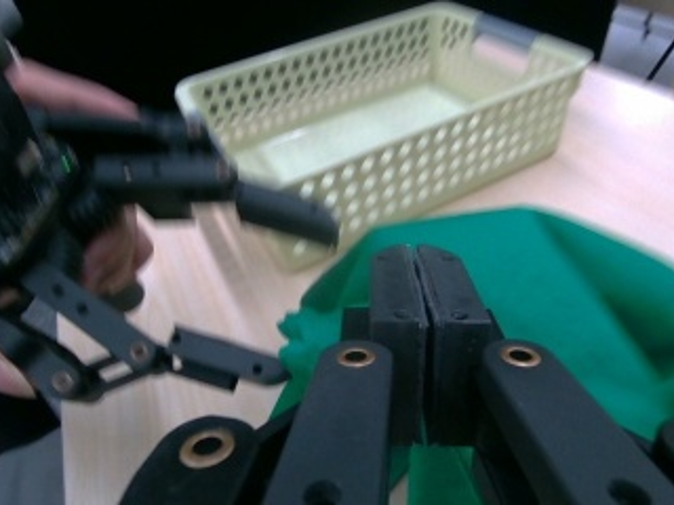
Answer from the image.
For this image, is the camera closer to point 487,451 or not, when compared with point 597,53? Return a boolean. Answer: true
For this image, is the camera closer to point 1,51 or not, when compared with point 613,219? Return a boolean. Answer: true
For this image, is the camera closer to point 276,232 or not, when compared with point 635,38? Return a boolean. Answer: true
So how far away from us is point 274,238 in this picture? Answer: 321 mm
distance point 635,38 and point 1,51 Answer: 2653 mm
